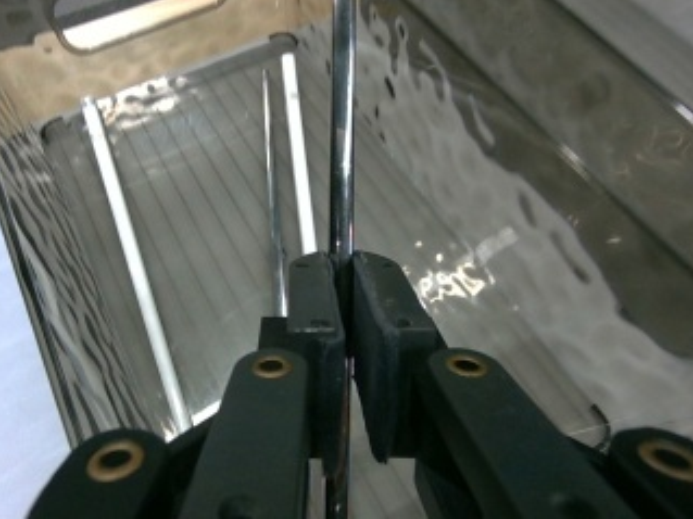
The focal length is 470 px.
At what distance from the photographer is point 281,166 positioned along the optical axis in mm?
226

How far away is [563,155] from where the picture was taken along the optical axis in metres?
0.15

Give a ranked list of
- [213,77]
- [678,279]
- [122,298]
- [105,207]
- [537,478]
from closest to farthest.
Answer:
[537,478]
[678,279]
[122,298]
[105,207]
[213,77]

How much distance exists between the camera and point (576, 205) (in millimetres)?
150

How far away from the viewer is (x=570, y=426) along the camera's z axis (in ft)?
0.59

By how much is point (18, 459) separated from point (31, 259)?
8.7 cm

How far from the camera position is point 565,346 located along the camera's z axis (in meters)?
0.19

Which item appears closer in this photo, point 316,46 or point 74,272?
point 74,272

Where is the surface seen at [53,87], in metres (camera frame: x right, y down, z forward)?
(-0.145, -0.085, 0.220)

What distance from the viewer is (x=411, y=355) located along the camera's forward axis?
75 millimetres

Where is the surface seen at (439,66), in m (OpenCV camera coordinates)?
(0.033, -0.070, 0.174)

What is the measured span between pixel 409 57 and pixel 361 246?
7.9 cm

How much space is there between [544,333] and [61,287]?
175 mm

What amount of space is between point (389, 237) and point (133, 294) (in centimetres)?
11.3

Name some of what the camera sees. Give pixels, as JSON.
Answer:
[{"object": "thin metal rod", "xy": [342, 129]}]

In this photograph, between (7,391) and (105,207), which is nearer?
(7,391)

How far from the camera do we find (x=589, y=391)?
0.19 meters

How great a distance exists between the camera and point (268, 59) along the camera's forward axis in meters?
0.26
